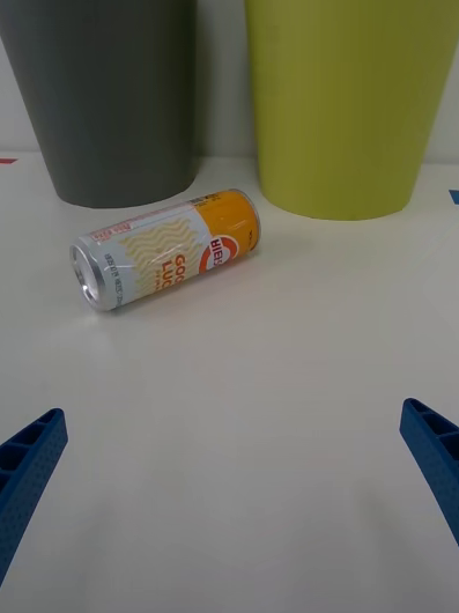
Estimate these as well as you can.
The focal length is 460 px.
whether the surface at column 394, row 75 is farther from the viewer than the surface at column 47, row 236 No.
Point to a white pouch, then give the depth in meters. Not visible.
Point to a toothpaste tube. Toothpaste tube not found.
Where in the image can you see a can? column 168, row 249
